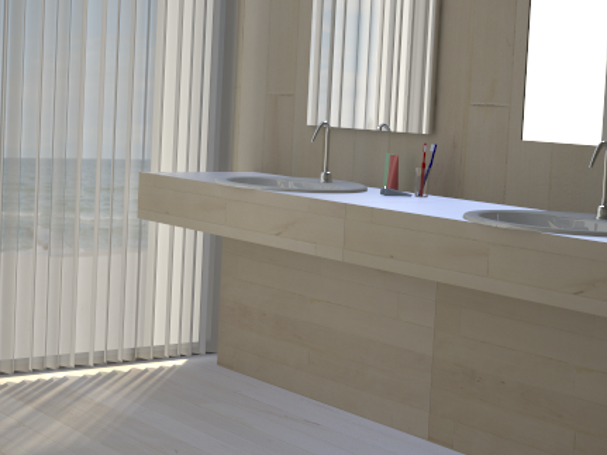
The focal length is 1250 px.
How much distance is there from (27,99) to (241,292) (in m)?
1.11

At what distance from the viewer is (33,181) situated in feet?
14.7

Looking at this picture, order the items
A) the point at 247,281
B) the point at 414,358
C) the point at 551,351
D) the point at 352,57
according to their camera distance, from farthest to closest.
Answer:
the point at 247,281
the point at 352,57
the point at 414,358
the point at 551,351

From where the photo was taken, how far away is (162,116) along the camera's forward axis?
4.77 meters

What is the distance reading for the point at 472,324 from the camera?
3.89 metres

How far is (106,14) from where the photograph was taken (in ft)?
15.0

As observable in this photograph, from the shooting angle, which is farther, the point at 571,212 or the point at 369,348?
the point at 369,348

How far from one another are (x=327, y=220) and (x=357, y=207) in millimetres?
143

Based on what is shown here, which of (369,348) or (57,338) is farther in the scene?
(57,338)

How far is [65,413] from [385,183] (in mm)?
1320

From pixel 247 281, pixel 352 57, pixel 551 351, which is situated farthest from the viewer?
pixel 247 281

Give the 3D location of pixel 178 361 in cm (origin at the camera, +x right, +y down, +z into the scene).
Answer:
(-51, 54, 502)

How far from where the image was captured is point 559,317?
362cm

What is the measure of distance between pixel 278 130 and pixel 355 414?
3.89 feet

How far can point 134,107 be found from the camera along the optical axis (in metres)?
4.74

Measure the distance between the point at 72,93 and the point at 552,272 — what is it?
7.06 feet

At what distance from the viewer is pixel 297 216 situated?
12.8 feet

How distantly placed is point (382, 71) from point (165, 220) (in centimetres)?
95

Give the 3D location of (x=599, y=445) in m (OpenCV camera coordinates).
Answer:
(0.82, 0.60, 3.53)

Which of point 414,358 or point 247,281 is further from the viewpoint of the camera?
point 247,281

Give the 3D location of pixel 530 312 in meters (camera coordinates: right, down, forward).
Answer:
(0.66, 0.25, 3.71)

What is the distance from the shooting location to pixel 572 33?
3.73 metres

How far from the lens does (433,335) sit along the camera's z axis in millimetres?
4026
